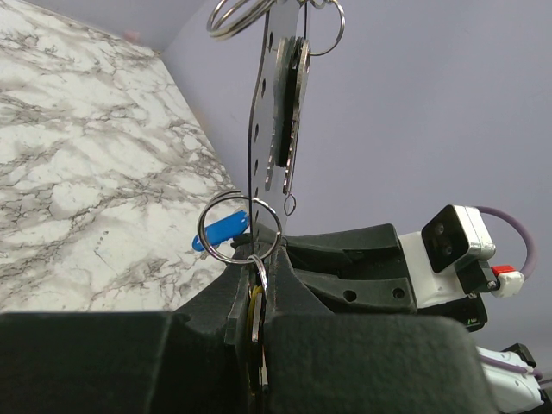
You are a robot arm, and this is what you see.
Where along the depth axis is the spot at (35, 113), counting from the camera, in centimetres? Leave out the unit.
46.8
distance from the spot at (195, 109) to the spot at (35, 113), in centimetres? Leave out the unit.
41.9
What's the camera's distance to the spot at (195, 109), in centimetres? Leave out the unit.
84.9
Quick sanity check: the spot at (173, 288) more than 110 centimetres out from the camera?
no
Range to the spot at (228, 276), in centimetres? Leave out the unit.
10.7
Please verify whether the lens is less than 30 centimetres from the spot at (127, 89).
no
